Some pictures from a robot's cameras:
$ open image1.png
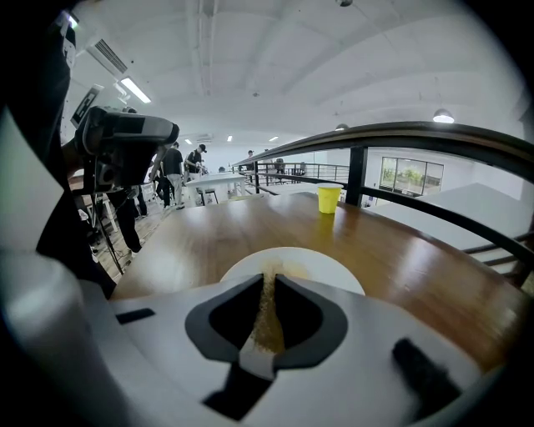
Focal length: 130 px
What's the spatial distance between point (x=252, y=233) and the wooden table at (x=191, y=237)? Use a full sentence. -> Taking depth into account, point (x=252, y=233) and the wooden table at (x=191, y=237) are 128 millimeters apart.
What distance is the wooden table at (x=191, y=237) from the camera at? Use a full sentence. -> The wooden table at (x=191, y=237) is at a depth of 235 millimeters.
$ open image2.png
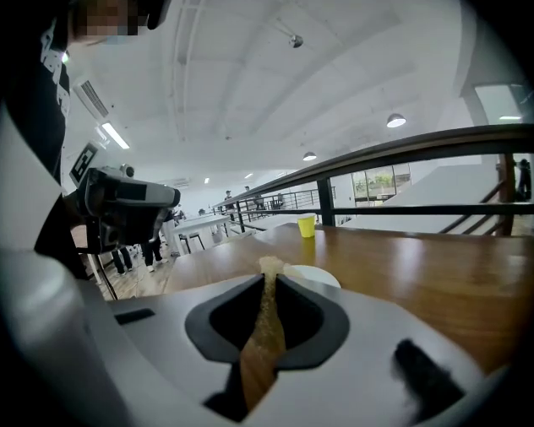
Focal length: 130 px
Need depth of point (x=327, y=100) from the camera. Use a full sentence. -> From the look of it, point (x=327, y=100) is 2714 millimeters from the camera.
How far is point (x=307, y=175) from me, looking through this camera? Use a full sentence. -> Seen from the camera, point (x=307, y=175) lies at a depth of 621 millimeters.
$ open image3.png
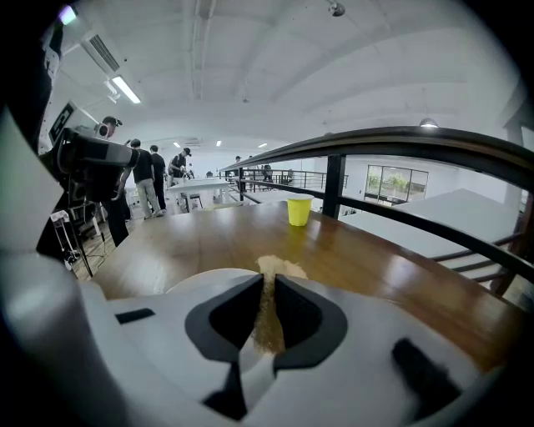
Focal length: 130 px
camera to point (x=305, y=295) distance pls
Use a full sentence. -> From where the picture was taken, point (x=305, y=295) is about 69 millimeters away.
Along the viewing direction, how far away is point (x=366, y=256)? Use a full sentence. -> The estimated depth of point (x=366, y=256) from the camera is 194 millimeters.
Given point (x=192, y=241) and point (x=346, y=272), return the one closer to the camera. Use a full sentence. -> The nearer to the camera, of point (x=192, y=241) and point (x=346, y=272), is point (x=346, y=272).
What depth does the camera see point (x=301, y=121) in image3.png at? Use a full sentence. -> The scene depth at point (x=301, y=121) in image3.png is 3851 millimeters.
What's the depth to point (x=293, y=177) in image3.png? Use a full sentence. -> The estimated depth of point (x=293, y=177) in image3.png from the camera is 5256 millimeters.
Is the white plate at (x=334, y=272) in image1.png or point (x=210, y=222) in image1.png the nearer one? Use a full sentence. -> When the white plate at (x=334, y=272) in image1.png and point (x=210, y=222) in image1.png are compared by distance to the camera, the closer is the white plate at (x=334, y=272) in image1.png.
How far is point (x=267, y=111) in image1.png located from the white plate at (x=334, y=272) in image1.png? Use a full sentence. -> The distance of point (x=267, y=111) in image1.png from the white plate at (x=334, y=272) in image1.png is about 4546 millimeters.
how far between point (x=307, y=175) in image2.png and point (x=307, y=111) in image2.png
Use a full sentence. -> The real-world distance between point (x=307, y=175) in image2.png and point (x=307, y=111) in image2.png is approximately 4068 millimeters.
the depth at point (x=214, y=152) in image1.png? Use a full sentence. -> Point (x=214, y=152) in image1.png appears at a camera distance of 4330 millimeters.
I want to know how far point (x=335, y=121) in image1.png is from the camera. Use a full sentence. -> The scene depth at point (x=335, y=121) in image1.png is 3770 millimeters.
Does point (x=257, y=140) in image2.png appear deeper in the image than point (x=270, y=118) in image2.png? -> yes
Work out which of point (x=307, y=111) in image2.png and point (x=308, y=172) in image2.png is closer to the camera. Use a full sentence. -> Looking at point (x=307, y=111) in image2.png and point (x=308, y=172) in image2.png, what sits nearer the lens is point (x=308, y=172) in image2.png.
